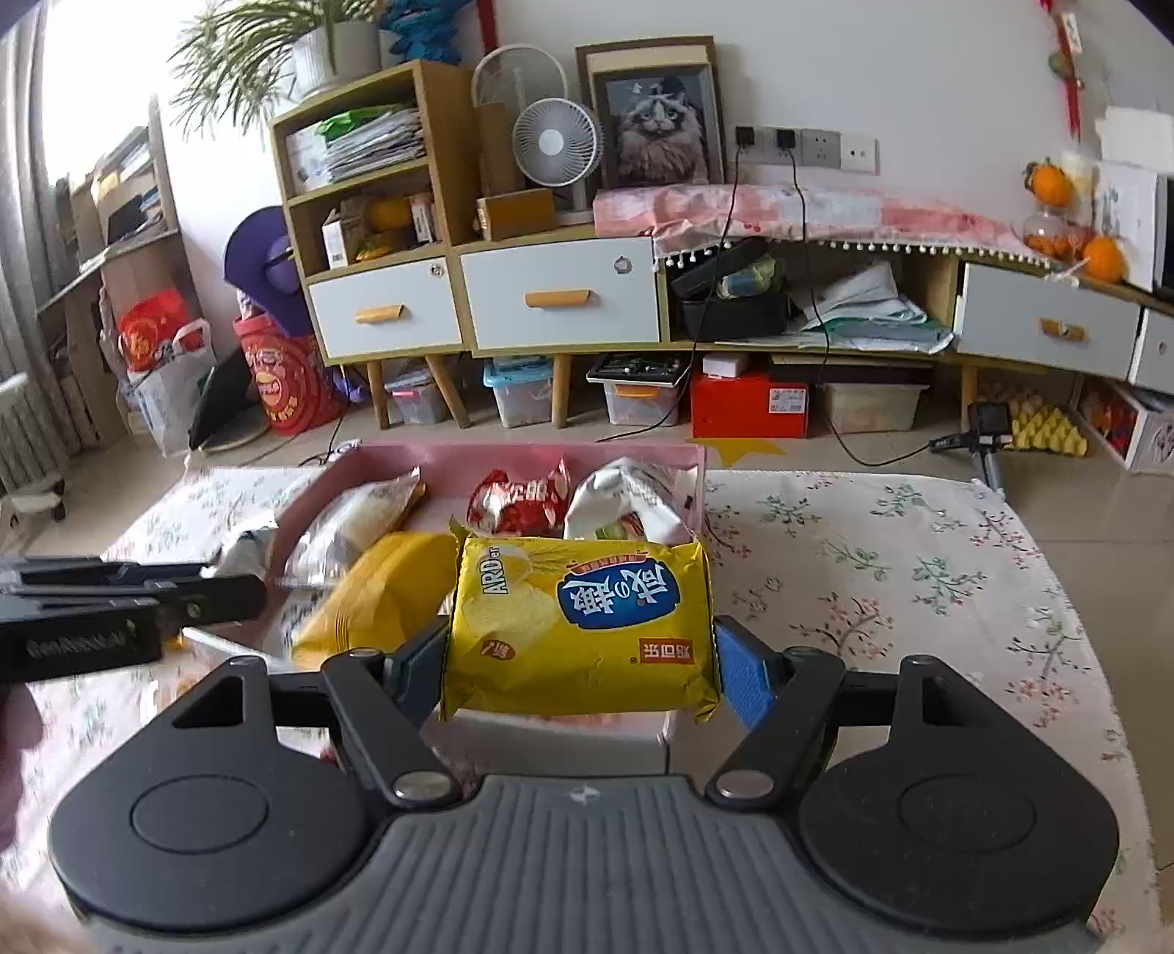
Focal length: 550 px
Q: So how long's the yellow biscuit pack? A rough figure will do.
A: 6 centimeters or so.
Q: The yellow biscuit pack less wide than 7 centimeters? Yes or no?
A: yes
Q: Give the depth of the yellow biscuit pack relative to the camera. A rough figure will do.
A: Estimated at 12 centimeters.
